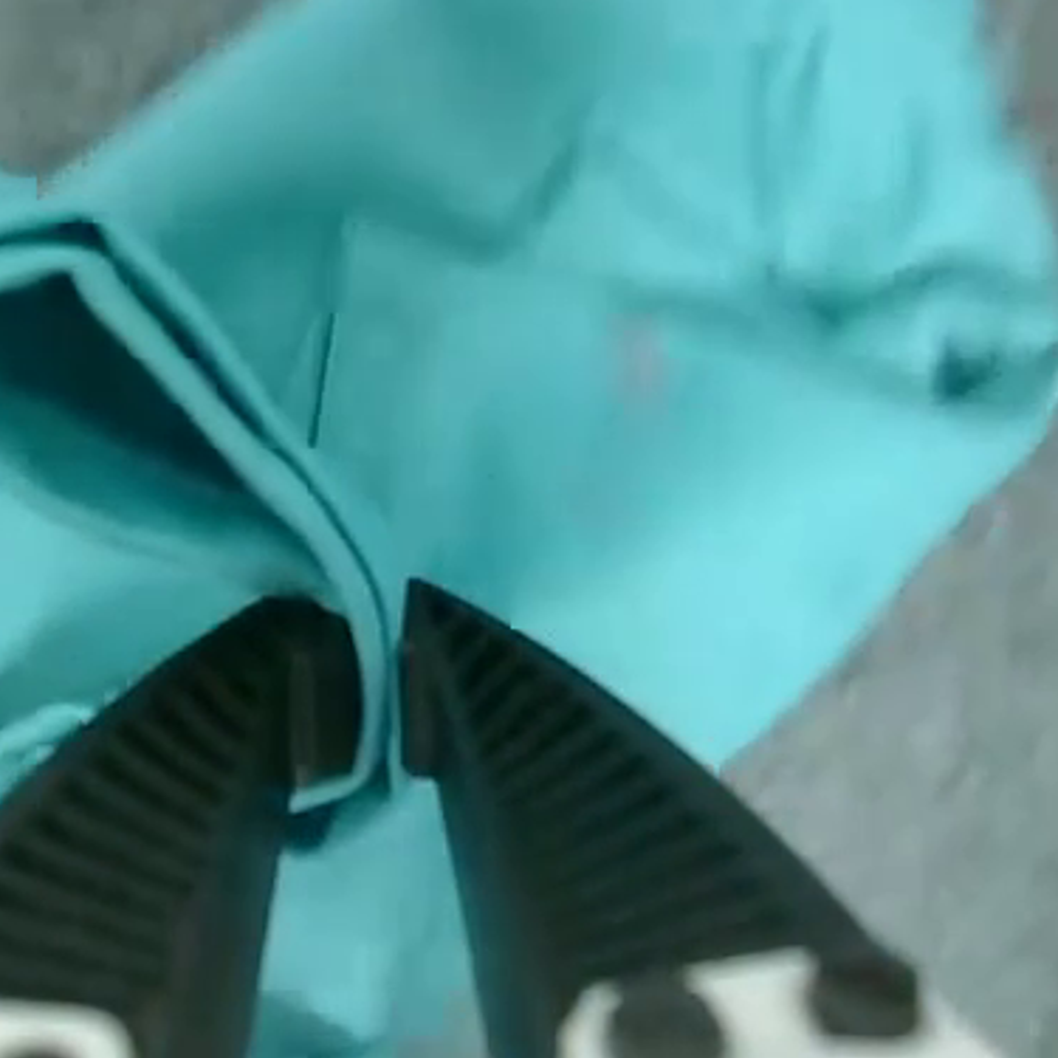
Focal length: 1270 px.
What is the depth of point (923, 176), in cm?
16.8
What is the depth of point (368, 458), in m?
0.18
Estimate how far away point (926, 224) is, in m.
0.17
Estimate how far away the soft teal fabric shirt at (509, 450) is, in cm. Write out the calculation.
Actual span ≈ 12.0 cm
Endpoints: (171, 91), (769, 726)
Apparent span = √((769 - 171)² + (726 - 91)²) = 872 px
Distance from the camera = focal length · actual span / apparent span = 1270 · 12.0 / 872 = 17.5 cm
